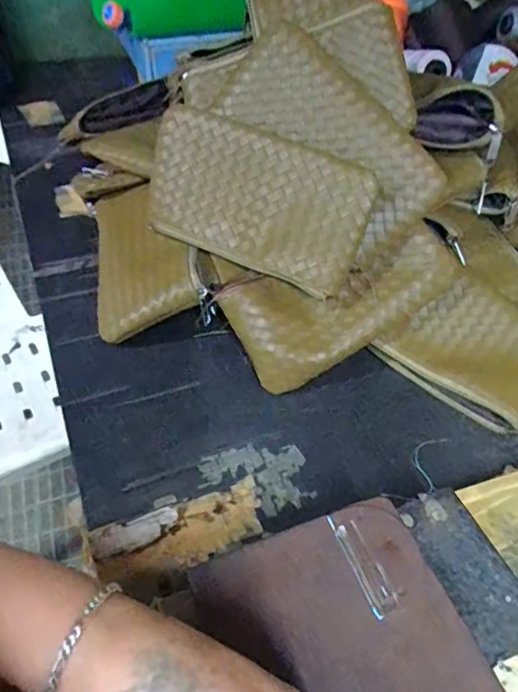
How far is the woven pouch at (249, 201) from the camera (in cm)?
48.0
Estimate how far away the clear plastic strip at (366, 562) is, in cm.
32.3
